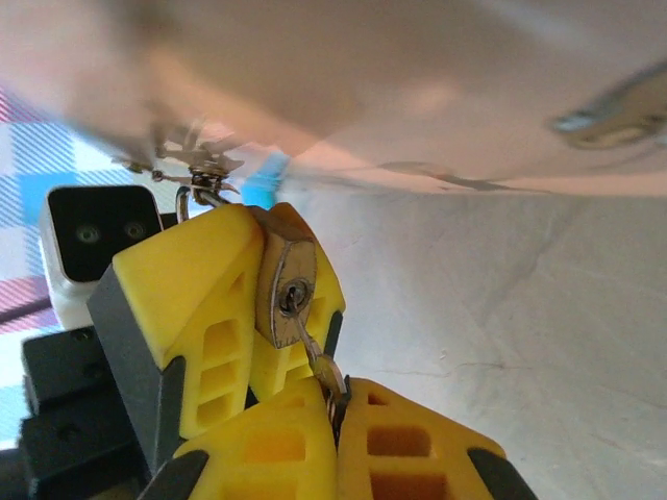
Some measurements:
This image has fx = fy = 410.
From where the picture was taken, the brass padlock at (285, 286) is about 99mm away.
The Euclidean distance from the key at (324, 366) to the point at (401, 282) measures 132mm.
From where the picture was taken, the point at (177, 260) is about 98mm away.
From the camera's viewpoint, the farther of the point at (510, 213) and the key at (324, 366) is the point at (510, 213).
